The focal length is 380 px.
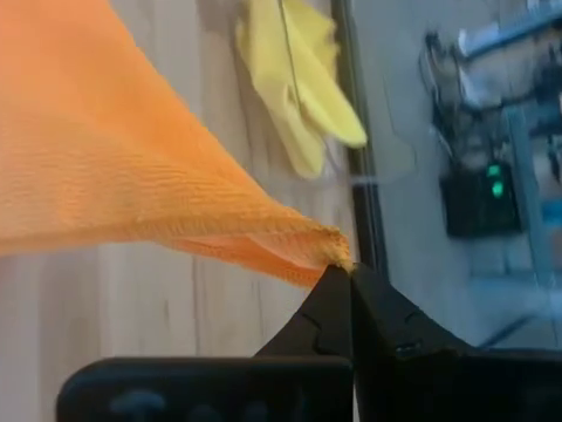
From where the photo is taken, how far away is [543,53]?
2808 millimetres

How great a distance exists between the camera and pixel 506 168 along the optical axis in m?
2.41

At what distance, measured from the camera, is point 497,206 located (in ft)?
7.98

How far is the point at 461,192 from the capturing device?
2.58 m

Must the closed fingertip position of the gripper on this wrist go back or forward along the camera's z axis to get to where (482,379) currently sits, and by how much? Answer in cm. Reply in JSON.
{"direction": "back", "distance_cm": 7.3}

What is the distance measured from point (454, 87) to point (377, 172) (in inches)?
119.60

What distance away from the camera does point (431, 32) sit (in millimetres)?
3043

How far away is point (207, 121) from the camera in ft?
1.20

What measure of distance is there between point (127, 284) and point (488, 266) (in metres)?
3.05

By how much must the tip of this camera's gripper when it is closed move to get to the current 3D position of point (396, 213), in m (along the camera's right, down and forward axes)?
(0.661, -0.002, 2.080)

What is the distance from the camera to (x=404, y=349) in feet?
0.19

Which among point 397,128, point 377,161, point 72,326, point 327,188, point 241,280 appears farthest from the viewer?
point 397,128

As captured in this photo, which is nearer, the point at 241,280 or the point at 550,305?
the point at 241,280

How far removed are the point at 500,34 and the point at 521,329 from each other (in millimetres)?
2601

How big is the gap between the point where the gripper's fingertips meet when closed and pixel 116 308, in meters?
0.23

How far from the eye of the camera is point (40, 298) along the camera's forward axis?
25.2 centimetres

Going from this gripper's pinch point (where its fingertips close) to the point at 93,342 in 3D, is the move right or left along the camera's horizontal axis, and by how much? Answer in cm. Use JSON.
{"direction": "left", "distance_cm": 14.7}

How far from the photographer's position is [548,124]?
2.62 m

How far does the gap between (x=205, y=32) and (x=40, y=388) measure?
328mm

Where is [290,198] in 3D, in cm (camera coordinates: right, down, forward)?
(1.2, -1.4, 42.5)

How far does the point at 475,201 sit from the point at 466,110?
0.98 metres

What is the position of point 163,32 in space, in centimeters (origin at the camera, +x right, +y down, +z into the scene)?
(-10.6, -16.1, 34.9)

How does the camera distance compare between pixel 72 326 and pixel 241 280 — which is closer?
pixel 72 326

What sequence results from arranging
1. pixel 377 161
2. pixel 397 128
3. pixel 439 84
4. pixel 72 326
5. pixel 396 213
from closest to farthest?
pixel 72 326 < pixel 377 161 < pixel 396 213 < pixel 397 128 < pixel 439 84

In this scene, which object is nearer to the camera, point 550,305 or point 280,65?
point 280,65

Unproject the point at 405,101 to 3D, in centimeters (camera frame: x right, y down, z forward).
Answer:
(85.1, -74.5, 253.5)

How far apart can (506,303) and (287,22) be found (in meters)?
3.48
